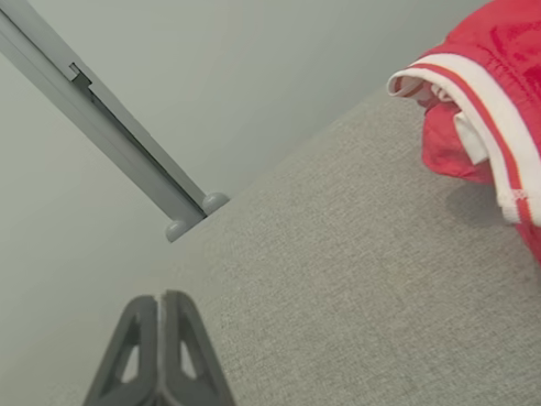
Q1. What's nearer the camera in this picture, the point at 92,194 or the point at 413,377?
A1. The point at 413,377 is nearer.

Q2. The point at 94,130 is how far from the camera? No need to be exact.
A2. Roughly 74 cm.

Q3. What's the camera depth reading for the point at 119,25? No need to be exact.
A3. I'd estimate 69 cm.

